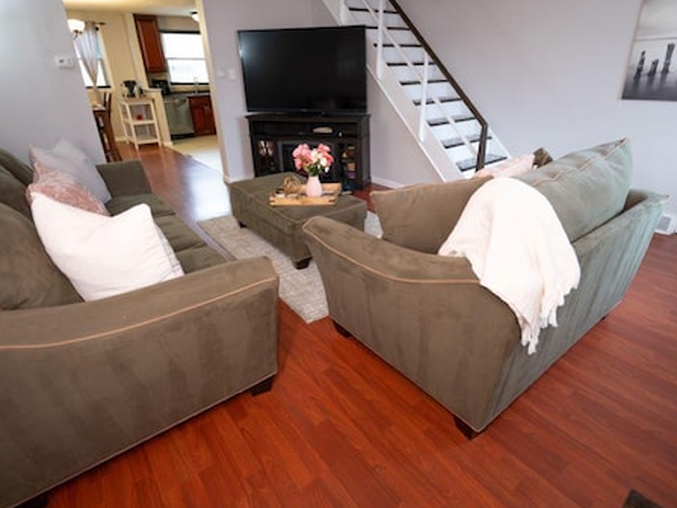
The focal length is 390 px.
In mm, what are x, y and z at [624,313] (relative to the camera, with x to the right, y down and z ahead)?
(1667, 343, 2118)

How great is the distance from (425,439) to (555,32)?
11.6ft

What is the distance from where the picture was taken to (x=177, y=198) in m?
4.34

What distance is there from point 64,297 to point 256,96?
12.2ft

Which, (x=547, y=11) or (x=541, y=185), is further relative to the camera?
(x=547, y=11)

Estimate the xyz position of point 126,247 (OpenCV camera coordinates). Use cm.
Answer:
(-69, -3, 134)

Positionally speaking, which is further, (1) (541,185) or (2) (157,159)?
(2) (157,159)

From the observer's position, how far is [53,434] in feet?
4.14

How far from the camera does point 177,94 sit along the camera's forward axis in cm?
795

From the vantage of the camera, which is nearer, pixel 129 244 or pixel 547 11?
pixel 129 244

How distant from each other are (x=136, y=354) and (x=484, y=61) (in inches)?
158

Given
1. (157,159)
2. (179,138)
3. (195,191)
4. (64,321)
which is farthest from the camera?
(179,138)

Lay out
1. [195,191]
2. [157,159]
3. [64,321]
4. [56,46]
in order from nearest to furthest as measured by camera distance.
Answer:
1. [64,321]
2. [56,46]
3. [195,191]
4. [157,159]

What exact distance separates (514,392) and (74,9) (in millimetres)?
8694

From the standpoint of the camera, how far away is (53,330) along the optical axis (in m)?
1.14

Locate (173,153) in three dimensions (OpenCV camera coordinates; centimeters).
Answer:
(-275, -173, 670)

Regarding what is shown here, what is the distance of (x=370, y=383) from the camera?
1.79 meters

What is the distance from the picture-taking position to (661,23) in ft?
8.45

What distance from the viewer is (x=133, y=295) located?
129 cm

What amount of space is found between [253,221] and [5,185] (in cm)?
148

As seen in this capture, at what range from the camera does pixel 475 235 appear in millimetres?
1176

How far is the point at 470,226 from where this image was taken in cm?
119

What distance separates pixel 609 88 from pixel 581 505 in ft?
10.5
